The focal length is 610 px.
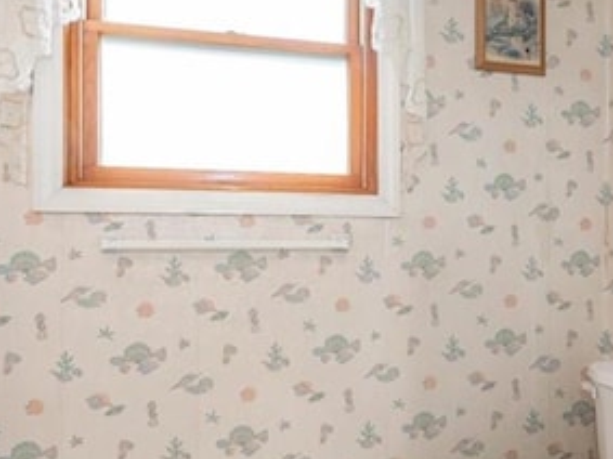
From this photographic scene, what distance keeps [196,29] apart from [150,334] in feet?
2.76

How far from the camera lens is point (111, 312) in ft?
5.50

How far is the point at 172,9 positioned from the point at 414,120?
0.74 m

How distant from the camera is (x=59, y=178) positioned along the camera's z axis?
1665 millimetres

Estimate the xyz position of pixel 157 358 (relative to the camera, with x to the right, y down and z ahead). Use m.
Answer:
(-0.38, 0.34, 1.69)

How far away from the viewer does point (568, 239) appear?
6.00 feet

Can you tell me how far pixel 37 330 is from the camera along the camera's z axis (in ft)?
5.44

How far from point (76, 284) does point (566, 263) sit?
1.40 meters

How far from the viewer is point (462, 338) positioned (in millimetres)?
1787

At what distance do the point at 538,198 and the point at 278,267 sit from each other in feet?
2.69

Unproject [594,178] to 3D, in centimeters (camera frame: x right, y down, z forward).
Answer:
(92, -16, 184)

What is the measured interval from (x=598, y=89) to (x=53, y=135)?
158 cm

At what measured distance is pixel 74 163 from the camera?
5.58 feet

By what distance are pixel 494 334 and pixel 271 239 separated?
730 mm

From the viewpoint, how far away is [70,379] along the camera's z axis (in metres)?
1.66

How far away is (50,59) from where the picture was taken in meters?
1.67

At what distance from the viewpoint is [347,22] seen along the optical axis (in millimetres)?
1822

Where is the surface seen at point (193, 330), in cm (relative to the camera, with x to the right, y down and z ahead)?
(-29, 27, 170)
